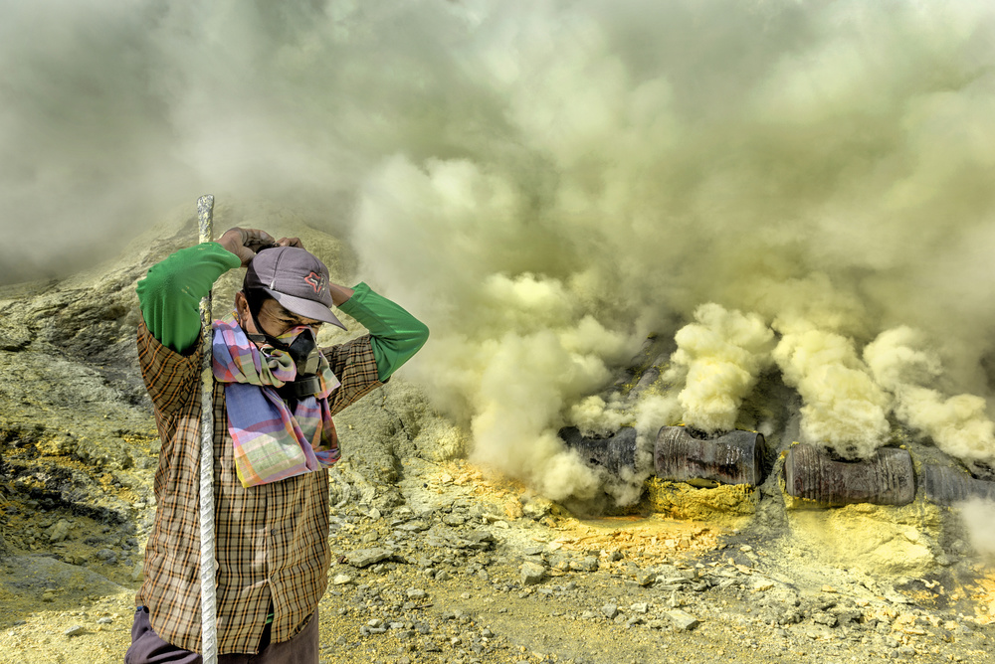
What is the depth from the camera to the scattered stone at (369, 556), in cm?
462.1
